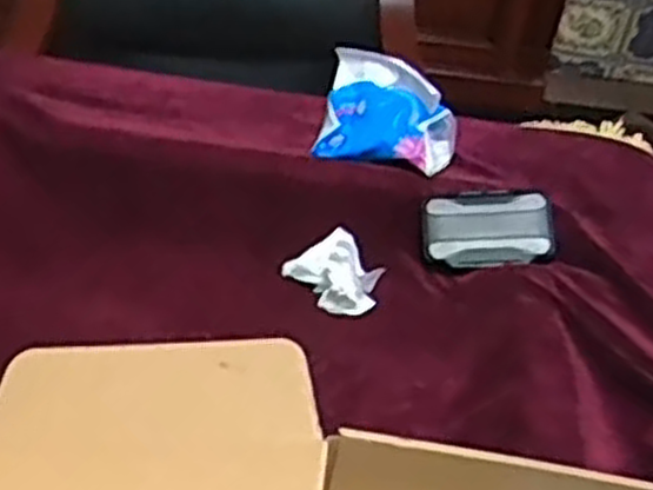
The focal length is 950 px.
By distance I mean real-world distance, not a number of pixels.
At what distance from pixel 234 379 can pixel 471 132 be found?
501 mm

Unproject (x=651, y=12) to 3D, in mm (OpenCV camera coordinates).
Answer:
(923, -660, 2689)

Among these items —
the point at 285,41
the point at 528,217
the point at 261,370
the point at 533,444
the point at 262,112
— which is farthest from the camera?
the point at 285,41

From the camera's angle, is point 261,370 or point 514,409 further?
point 514,409

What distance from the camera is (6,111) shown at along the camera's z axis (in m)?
0.980

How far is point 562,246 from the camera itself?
0.934 metres

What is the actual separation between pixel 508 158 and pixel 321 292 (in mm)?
300

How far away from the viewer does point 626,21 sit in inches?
103.96

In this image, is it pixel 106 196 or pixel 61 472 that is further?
pixel 106 196

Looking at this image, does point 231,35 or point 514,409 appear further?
point 231,35

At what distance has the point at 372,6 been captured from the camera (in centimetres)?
152.8

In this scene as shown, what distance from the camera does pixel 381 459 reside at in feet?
2.161

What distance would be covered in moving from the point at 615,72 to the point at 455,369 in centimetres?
208.8

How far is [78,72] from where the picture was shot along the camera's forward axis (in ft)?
3.564

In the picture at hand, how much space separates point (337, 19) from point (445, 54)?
0.931 m

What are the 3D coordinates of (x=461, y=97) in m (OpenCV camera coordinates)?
(0.364, -0.398, 2.553)

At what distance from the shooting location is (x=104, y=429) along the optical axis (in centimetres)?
69.1

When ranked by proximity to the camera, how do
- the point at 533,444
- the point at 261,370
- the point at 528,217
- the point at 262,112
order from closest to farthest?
the point at 261,370 < the point at 533,444 < the point at 528,217 < the point at 262,112

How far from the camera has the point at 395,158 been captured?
3.233 ft

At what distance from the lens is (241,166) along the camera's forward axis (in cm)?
95.1

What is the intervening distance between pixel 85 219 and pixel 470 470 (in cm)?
45.3

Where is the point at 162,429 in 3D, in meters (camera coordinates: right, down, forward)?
(-0.117, 0.131, 0.683)

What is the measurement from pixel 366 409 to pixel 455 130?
365 mm
